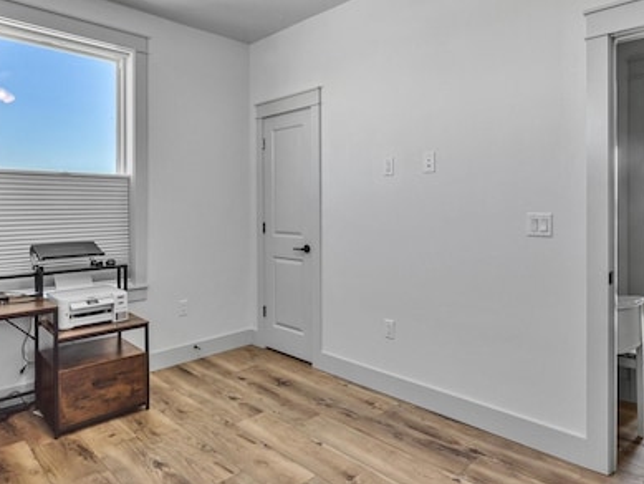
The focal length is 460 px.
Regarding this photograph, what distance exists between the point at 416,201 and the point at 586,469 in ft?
5.40

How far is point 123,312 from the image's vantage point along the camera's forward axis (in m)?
2.91

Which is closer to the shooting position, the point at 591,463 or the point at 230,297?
the point at 591,463

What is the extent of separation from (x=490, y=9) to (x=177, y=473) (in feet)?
9.58

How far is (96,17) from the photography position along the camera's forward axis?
3170 mm

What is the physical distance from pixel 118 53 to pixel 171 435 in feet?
8.89

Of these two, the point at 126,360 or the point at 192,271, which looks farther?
the point at 192,271

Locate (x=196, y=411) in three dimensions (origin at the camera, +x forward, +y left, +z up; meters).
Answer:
(2.90, 0.79, -1.05)

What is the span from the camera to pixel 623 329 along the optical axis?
2.43 m

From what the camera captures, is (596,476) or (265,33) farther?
(265,33)

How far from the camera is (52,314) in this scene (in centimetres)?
267

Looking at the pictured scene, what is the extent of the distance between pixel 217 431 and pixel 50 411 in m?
0.97

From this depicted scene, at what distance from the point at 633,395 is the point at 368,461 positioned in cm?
184

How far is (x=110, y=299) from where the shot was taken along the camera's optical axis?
9.33 feet

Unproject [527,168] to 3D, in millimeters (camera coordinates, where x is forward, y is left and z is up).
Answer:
(2424, -1092, 397)

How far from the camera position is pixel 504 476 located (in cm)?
219

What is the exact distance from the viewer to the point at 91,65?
3.30 meters

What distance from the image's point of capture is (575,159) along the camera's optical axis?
2.25 m

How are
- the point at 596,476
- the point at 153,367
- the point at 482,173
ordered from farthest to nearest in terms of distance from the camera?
the point at 153,367, the point at 482,173, the point at 596,476

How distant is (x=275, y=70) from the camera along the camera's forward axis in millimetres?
3878

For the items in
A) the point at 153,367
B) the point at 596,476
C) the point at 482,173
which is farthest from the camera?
the point at 153,367

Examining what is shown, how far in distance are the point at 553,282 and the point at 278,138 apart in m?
2.49

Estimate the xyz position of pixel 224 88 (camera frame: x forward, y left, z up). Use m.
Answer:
(3.95, 0.86, 1.35)
